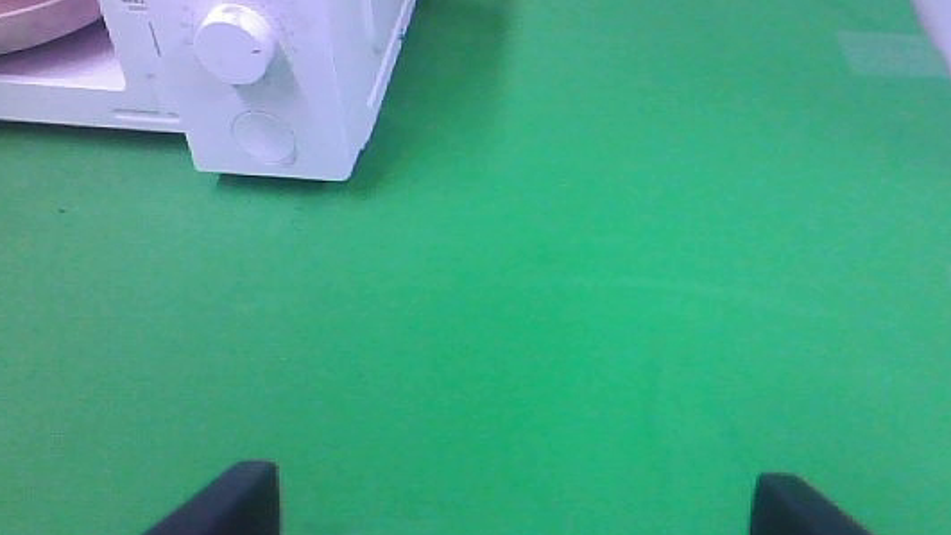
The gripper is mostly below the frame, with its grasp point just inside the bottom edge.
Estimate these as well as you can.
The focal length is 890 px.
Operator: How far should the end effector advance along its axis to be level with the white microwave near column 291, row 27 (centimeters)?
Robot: 37 cm
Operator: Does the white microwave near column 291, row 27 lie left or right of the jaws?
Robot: Left
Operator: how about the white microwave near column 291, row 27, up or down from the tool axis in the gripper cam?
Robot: Up
